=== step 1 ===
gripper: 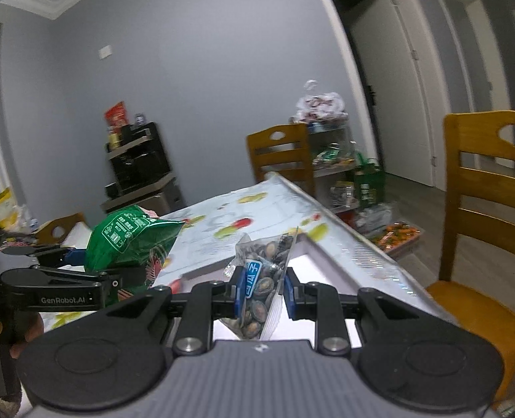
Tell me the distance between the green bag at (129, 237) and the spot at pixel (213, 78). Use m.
1.49
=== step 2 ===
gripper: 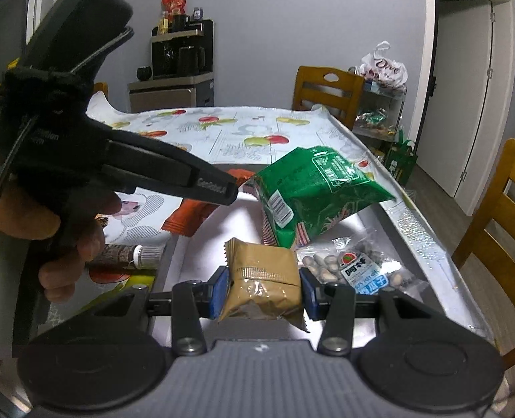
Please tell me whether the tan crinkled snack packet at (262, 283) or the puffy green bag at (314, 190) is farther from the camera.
puffy green bag
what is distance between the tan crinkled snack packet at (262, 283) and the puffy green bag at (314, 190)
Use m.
0.11
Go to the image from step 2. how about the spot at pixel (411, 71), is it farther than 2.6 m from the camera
No.
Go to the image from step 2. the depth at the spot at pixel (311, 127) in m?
0.57
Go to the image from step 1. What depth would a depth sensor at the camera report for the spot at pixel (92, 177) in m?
1.54
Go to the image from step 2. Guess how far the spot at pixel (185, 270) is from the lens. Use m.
0.20
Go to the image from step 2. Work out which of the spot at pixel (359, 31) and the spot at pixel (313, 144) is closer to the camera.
spot at pixel (313, 144)
